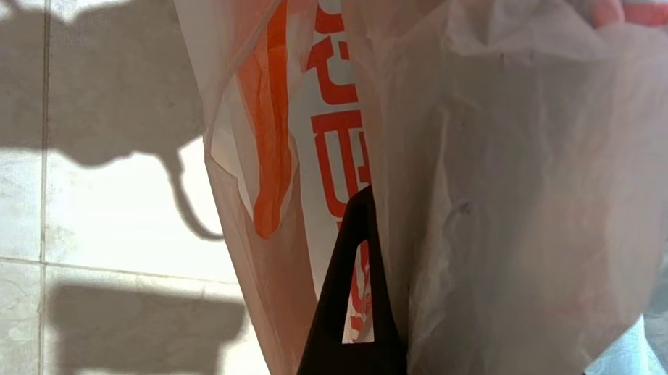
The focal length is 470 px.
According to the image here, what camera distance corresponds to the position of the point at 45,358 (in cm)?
39.2

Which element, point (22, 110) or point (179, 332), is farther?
point (179, 332)

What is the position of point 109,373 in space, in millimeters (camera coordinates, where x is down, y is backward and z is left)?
(162, -409, 195)

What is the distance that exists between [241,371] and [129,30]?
30.1 centimetres

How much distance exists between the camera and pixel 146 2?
12.26 inches

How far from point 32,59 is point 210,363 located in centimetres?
27.6

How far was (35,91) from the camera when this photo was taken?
319 mm

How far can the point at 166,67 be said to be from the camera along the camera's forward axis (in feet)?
1.074

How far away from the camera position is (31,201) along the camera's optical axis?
0.344 metres

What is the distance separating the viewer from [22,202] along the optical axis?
34.3 centimetres

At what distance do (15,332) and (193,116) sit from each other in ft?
0.746

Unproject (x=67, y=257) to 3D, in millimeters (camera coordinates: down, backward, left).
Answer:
(54, -363, 201)

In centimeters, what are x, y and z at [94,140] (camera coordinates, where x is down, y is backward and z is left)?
(-3.2, -33.6, 16.4)

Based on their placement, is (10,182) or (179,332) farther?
(179,332)

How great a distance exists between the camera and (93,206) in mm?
353

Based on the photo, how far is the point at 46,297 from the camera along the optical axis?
37.2cm

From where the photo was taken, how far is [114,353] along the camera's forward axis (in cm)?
40.2

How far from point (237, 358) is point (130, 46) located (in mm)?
275

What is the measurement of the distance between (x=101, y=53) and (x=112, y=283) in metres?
0.175

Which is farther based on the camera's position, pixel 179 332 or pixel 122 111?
pixel 179 332

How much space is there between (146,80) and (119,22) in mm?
38
